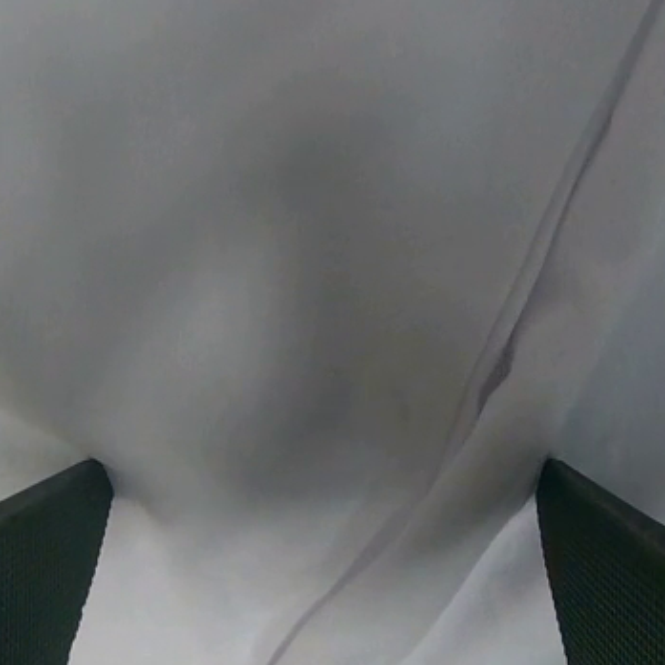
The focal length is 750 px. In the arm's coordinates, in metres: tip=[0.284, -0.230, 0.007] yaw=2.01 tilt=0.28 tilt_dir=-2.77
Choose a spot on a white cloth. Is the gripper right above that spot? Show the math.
White cloth: pixel (318, 224)
Spot straight below the gripper: (319, 469)
Gap right in the picture ≈ 0.000 m
Gap up in the picture ≈ 0.053 m
Picture right, in the arm's axes = (cos(yaw), sin(yaw)) = (cos(2.01), sin(2.01)) = (-0.425, 0.905)
Picture up, in the arm's axes = (-sin(yaw), cos(yaw)) = (-0.905, -0.425)
Move = gap right × picture right + gap up × picture up = 0.000 × (-0.425, 0.905) + 0.053 × (-0.905, -0.425) = (-0.048, -0.023) m
Target = tip + move = (0.284, -0.230) + (-0.048, -0.023) = (0.236, -0.253) m
Distance to move = √((-0.048)² + (-0.023)²) = 0.053 m
Lined up (within 0.02 m)? 0.053 ≥ 0.02, so no
